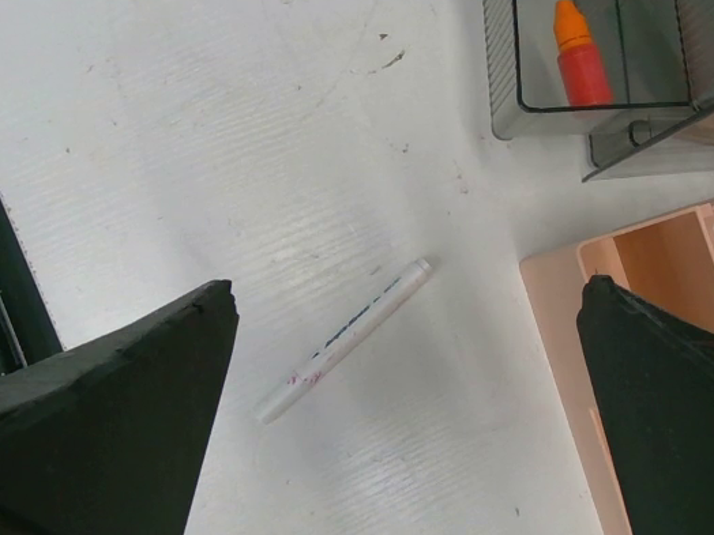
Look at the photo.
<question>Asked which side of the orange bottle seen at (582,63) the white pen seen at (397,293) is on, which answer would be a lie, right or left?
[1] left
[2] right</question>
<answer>2</answer>
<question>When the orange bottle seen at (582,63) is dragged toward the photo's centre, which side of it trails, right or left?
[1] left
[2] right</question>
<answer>2</answer>
